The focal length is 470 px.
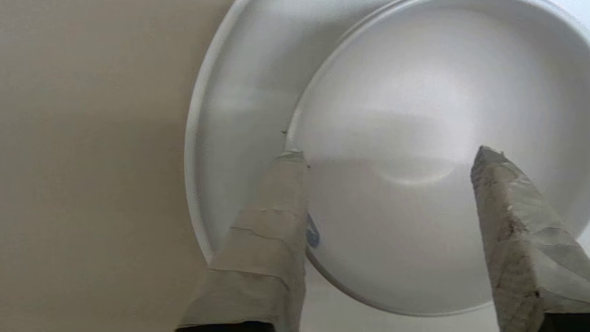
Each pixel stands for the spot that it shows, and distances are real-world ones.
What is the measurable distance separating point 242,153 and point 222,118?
0.018 m

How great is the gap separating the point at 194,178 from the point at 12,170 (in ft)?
0.264

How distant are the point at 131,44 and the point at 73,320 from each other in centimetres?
14.0

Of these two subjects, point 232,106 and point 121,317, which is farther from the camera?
point 121,317

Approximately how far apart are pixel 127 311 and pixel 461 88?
192 millimetres

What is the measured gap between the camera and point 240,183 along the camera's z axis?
208 millimetres

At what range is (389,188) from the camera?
206 mm

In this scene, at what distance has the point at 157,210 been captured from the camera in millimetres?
220

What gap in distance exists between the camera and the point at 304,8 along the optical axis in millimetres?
184

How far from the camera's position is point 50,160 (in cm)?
21.1

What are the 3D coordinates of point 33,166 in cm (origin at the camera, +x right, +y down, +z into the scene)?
(-11.0, 0.0, 21.2)

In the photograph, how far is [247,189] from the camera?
210mm

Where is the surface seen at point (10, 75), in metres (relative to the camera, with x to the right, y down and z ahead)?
(-0.110, -0.035, 0.198)

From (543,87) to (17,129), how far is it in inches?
8.46

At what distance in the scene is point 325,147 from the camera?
199mm

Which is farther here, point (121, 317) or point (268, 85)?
point (121, 317)

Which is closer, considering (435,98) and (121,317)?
(435,98)

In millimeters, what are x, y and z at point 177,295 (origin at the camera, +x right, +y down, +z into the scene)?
(-58, 65, 237)

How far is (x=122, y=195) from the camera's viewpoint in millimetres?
217

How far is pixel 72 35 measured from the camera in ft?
0.634

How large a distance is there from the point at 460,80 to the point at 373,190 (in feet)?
0.196
